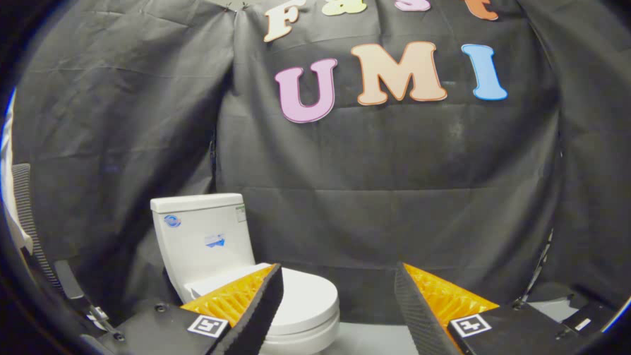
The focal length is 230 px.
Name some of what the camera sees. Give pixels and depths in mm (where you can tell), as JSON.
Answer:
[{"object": "tank", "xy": [202, 241], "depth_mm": 701}, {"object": "white toilet", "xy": [305, 301]}]

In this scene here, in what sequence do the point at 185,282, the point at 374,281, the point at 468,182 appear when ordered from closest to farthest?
the point at 185,282
the point at 468,182
the point at 374,281

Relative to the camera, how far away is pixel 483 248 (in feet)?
2.34

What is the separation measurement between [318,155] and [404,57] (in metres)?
0.59

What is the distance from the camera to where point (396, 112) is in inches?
32.11

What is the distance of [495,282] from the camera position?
0.68m

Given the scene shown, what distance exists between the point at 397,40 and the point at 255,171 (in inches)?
36.26

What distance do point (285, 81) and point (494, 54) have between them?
96.9 cm

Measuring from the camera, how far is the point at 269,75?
3.360ft

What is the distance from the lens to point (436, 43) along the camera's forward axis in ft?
2.36

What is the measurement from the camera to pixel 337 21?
2.794 feet

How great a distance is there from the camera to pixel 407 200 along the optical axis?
0.84m

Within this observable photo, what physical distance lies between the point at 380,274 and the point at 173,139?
3.689 ft

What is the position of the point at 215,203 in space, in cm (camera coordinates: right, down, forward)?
(-35.7, 10.4, 76.5)

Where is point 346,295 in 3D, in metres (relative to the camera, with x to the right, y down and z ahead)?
(0.125, 0.626, 0.934)

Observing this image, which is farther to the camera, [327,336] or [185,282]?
[185,282]

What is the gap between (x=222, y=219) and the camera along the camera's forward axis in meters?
0.78

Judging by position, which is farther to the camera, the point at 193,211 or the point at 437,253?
the point at 437,253
